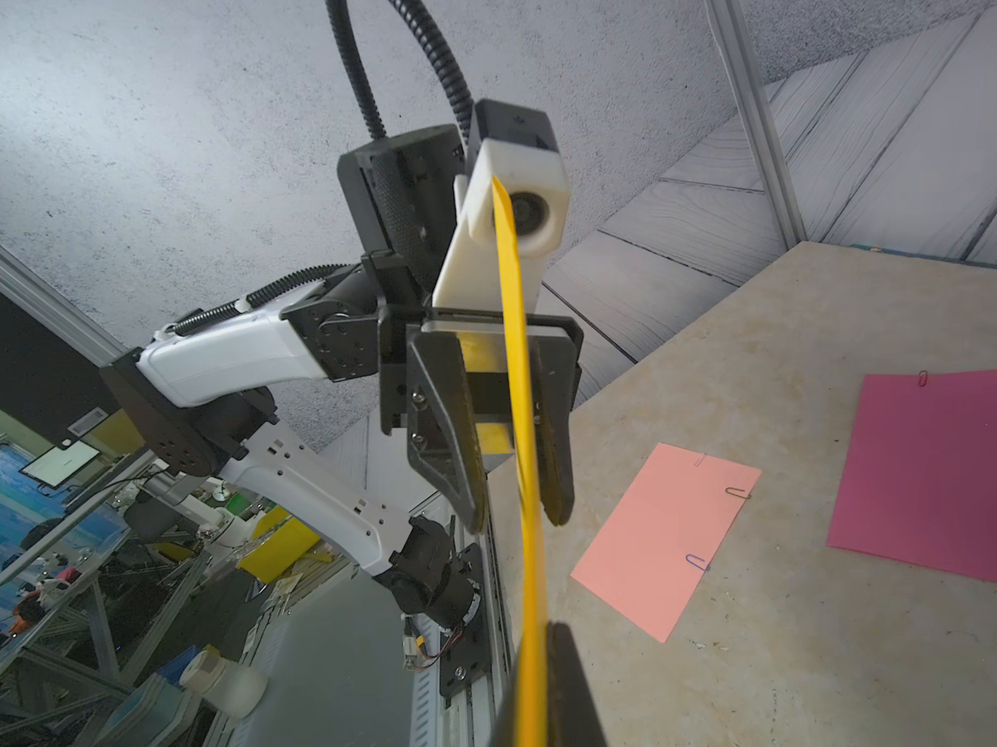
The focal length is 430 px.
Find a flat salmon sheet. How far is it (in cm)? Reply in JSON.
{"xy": [664, 547], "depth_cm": 46.7}
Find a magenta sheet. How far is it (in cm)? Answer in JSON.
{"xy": [953, 482], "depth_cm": 35.7}
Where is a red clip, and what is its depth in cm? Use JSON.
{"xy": [922, 377], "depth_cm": 43.4}
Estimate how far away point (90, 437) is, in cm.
70.6
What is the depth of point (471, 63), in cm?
56.6
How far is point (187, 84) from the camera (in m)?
0.509
